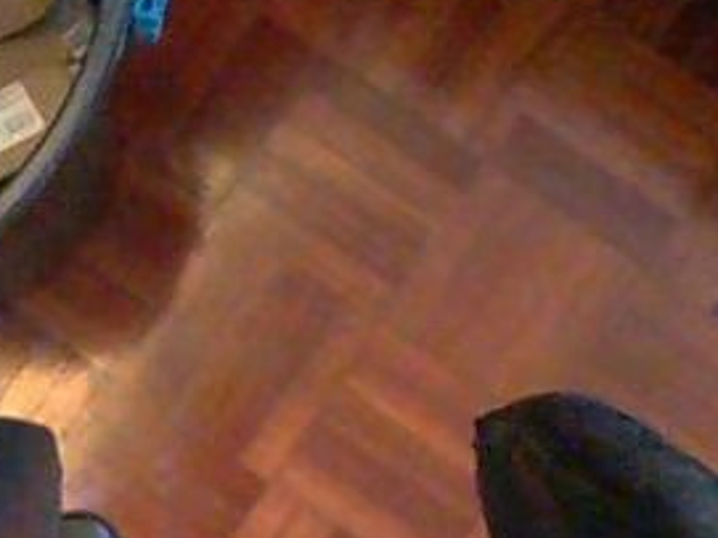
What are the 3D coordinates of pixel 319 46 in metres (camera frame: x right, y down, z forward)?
(-0.027, -0.138, 0.690)

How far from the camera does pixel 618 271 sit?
70.0 cm

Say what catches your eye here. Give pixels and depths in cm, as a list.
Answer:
- black bin [49, 147]: 39.2 cm

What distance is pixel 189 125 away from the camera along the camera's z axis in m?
0.67

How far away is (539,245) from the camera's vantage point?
0.69m

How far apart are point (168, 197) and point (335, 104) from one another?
0.395 feet

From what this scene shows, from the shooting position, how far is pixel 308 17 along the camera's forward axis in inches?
27.18

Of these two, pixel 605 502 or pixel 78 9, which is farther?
pixel 78 9

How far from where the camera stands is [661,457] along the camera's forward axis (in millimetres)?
82

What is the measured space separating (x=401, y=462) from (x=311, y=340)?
94 mm

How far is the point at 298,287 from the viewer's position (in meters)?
0.67

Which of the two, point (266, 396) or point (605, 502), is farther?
point (266, 396)

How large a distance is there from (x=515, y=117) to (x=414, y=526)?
0.871 feet

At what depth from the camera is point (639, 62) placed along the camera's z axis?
0.71 meters

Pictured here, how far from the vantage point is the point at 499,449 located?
100mm

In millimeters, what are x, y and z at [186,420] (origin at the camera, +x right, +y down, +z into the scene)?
(-108, 95, 654)

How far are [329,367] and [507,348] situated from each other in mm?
113
